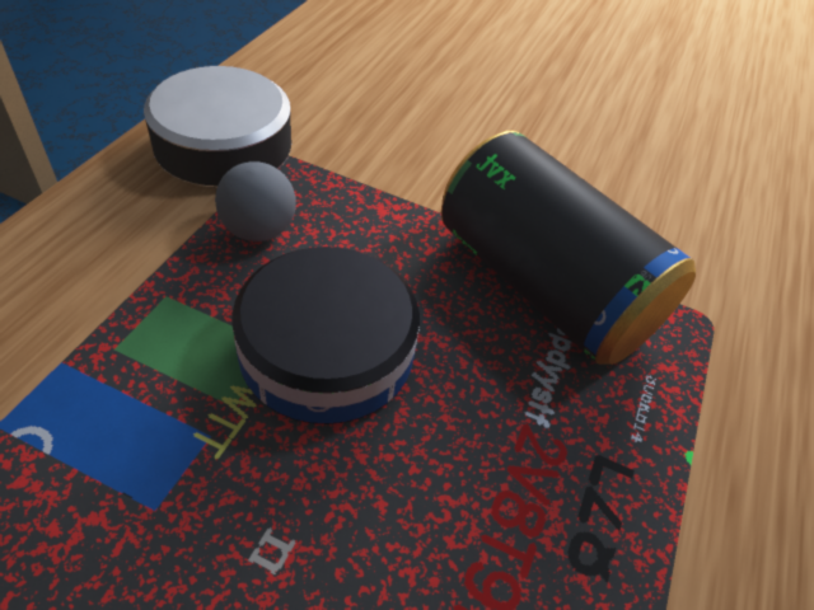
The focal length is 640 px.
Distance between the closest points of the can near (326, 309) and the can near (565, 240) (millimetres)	49
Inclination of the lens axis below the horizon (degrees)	50
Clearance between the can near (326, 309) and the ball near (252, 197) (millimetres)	30
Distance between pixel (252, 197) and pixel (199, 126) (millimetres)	71
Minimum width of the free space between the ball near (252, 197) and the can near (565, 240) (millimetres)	80
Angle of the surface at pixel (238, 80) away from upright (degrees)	90
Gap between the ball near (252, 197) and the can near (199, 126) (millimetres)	15
